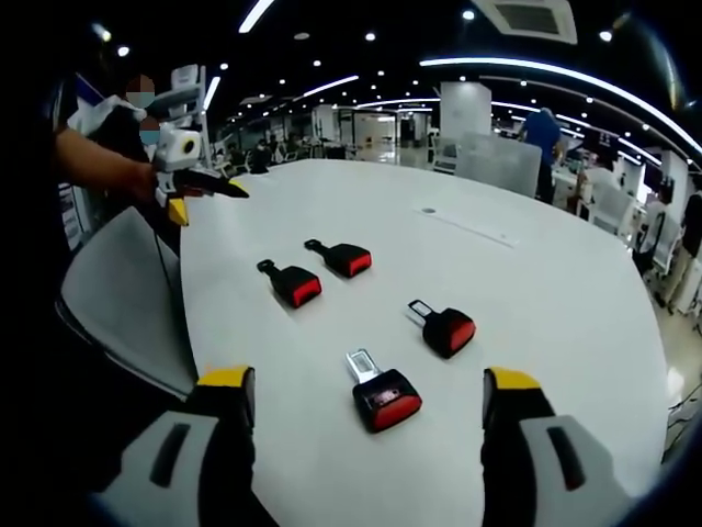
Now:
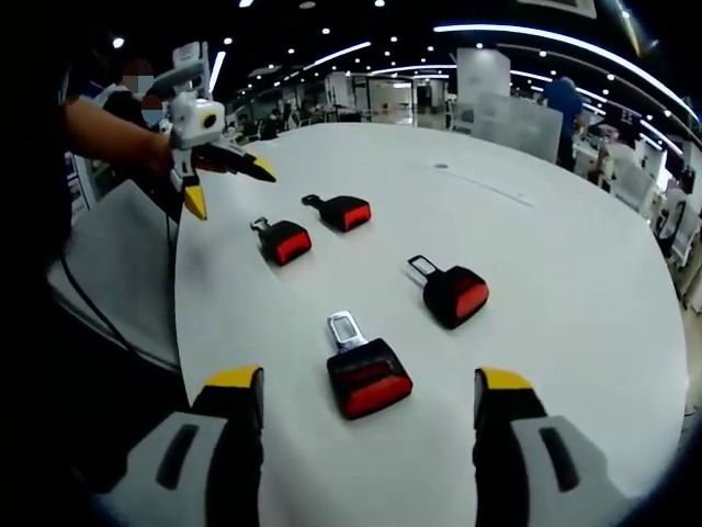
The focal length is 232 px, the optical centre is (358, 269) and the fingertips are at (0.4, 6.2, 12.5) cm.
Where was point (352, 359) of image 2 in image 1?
[373, 386]
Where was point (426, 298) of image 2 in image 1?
[425, 335]
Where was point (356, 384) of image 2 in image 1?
[378, 404]
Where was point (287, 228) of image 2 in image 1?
[298, 274]
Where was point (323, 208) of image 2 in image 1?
[326, 254]
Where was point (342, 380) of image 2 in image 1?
[366, 402]
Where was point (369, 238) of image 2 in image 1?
[370, 283]
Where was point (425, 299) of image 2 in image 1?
[424, 336]
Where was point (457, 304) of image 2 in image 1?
[451, 339]
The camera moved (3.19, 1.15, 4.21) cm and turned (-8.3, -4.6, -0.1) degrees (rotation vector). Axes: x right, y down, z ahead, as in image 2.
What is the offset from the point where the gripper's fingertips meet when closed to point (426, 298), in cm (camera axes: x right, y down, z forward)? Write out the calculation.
Match in image 1: (425, 335)
Lens distortion: too large to triangulate
Estimated depth: about 20.4 cm
Right of the camera = (x - centre x) * depth / focal length = (426 - 358) * 20.4 / 232 = 6.0 cm
Down from the camera = (y - centre y) * depth / focal length = (298 - 269) * 20.4 / 232 = 2.5 cm
From the fingertips = (right, down, depth) - fingertips = (6.0, 2.5, 20.4) - (0.4, 6.2, 12.5) = (5.6, -3.7, 7.9) cm
Between the fingers? no
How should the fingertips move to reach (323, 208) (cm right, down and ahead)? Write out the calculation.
Match in image 1: (326, 254)
Lens distortion: too large to triangulate
Estimated depth: about 32.9 cm
Right of the camera: about -5.3 cm
Down from the camera: about -9.0 cm
From the fingertips = (right, down, depth) - fingertips = (-5.3, -9.0, 32.9) - (0.4, 6.2, 12.5) = (-5.7, -15.2, 20.4) cm
Between the fingers? no
